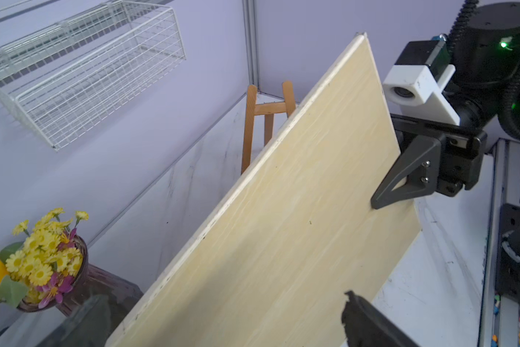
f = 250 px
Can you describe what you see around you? A black robotic gripper on the right is holding the edge of a large, pale wooden board that fills the middle of the view. Behind it are a wooden easel-like stand and pale walls, with a white wire rack mounted at the upper left. A pot of yellow flowers with some purple ones sits at the lower left.
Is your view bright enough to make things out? Yes, the scene is evenly lit and the main objects are easy to see.
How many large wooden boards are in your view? Just one.
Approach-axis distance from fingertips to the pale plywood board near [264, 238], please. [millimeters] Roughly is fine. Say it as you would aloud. eighty-three millimetres
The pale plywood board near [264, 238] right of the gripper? yep
